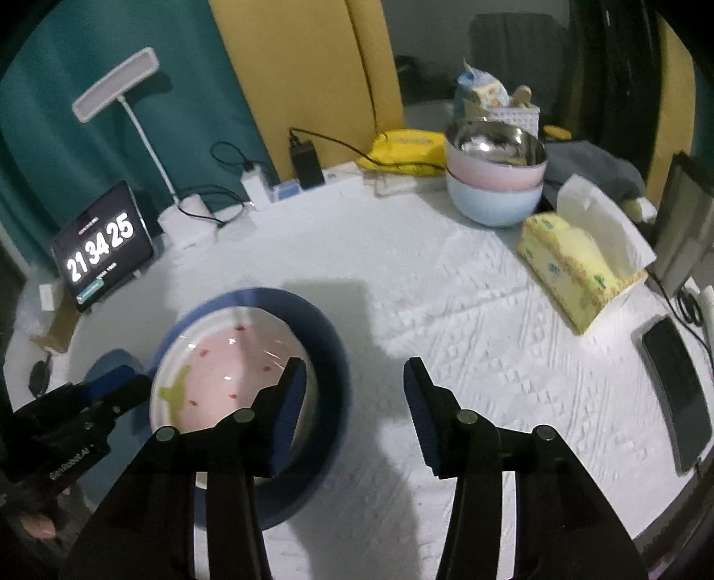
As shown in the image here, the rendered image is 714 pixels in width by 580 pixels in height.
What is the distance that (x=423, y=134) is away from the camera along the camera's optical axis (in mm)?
356

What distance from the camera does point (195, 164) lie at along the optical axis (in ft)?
1.240

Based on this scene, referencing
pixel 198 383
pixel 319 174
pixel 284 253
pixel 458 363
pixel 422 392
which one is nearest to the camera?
pixel 422 392

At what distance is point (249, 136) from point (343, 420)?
46.0 cm

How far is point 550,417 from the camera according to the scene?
0.498 feet

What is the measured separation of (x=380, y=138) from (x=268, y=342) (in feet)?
1.160

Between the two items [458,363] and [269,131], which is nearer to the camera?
[458,363]

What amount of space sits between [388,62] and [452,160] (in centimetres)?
20.2

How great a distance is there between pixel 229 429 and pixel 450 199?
1.190 ft

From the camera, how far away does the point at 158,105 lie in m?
0.272

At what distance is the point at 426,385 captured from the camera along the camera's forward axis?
0.312ft

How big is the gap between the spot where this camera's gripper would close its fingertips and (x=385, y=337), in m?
0.110

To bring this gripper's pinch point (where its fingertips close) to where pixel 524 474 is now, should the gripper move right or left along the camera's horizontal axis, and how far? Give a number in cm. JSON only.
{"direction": "right", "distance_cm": 4.9}

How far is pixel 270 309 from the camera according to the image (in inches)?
7.09

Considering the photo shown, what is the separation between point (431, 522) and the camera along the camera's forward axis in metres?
0.131

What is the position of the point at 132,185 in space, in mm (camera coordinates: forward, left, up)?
(388, 444, 214)

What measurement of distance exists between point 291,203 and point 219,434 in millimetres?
378

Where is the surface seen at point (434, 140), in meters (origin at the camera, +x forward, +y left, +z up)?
(0.344, -0.118, 0.220)

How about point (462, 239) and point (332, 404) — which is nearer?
point (332, 404)

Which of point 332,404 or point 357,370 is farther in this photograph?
point 357,370

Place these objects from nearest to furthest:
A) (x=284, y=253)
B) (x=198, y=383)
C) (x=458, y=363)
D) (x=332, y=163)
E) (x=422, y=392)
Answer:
(x=422, y=392) < (x=198, y=383) < (x=458, y=363) < (x=284, y=253) < (x=332, y=163)

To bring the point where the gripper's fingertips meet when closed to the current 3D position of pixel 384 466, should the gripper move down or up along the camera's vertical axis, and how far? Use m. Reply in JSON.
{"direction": "down", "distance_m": 0.087}

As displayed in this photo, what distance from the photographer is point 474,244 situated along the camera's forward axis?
0.922ft

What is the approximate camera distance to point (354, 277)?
291 millimetres

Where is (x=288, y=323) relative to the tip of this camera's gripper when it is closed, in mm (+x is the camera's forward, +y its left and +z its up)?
(41, 42, 17)

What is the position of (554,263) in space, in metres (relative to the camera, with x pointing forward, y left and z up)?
(0.196, -0.179, 0.025)

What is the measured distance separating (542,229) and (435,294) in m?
0.123
